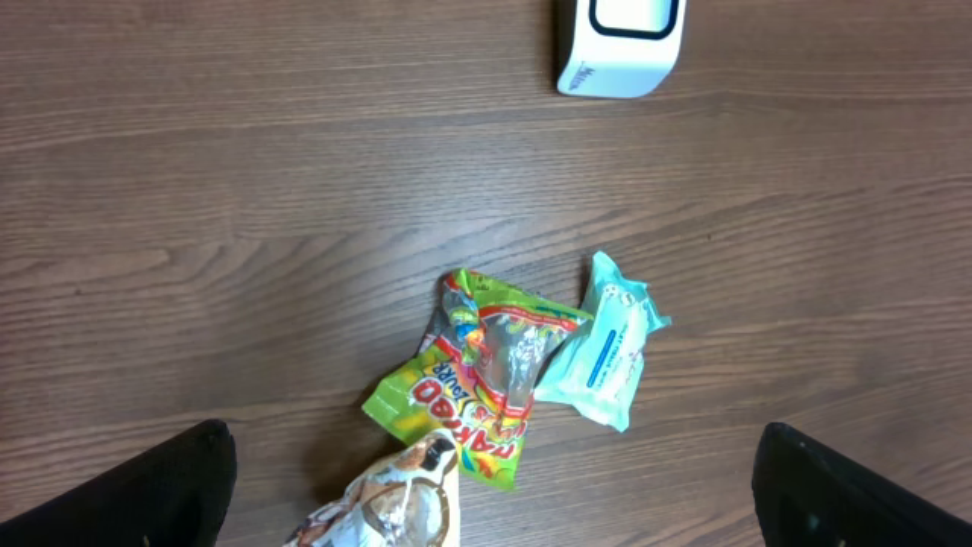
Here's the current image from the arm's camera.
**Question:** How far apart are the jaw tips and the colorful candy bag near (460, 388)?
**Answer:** 0.278 meters

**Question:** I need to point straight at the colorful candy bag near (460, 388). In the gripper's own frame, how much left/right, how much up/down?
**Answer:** 0.021 meters left and 0.165 meters down

